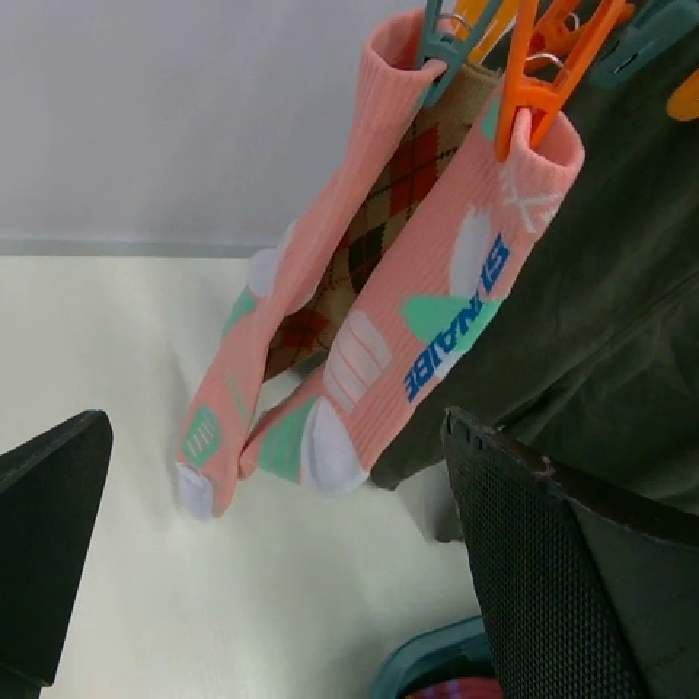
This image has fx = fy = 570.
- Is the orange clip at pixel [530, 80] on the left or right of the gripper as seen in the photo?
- right
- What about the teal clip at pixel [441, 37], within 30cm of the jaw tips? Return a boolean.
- true
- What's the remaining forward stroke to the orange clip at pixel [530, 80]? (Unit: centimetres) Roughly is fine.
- ~10cm
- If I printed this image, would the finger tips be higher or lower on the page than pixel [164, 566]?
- higher
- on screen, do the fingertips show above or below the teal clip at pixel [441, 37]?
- below
